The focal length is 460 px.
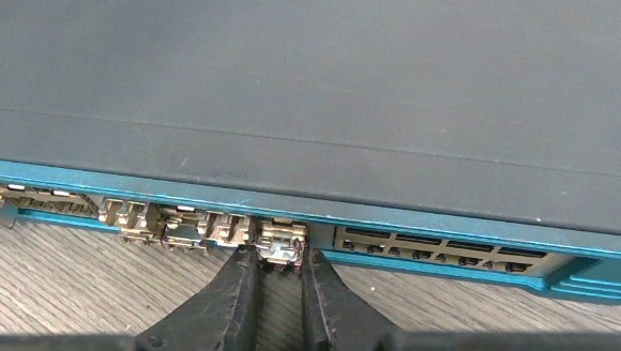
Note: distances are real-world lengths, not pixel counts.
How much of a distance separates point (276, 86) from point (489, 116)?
0.194ft

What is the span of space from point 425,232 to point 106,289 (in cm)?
10.4

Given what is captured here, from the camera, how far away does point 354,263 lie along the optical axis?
0.151 metres

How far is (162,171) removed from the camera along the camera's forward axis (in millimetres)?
120

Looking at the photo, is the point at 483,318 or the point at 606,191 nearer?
the point at 606,191

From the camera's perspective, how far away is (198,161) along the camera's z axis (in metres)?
0.122

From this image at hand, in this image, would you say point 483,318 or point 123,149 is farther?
point 483,318

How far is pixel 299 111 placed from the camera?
12.9 cm

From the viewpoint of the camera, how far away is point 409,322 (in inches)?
5.63

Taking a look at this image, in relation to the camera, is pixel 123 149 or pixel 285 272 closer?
pixel 123 149

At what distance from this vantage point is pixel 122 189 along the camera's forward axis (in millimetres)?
118

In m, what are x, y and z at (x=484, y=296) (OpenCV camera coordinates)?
(0.055, 0.039, 0.147)

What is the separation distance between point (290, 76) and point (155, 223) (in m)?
0.057

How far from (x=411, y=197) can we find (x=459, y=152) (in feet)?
0.063

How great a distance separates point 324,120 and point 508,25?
0.065 m

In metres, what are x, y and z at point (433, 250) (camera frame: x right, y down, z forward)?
(0.035, 0.022, 0.134)

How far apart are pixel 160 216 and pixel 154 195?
1.9 centimetres

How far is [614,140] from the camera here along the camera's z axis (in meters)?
0.125

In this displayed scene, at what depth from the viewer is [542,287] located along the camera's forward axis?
0.143 meters

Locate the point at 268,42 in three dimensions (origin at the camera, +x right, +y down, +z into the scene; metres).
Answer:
(-0.013, -0.040, 0.142)

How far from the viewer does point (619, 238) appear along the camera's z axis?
11.2 cm
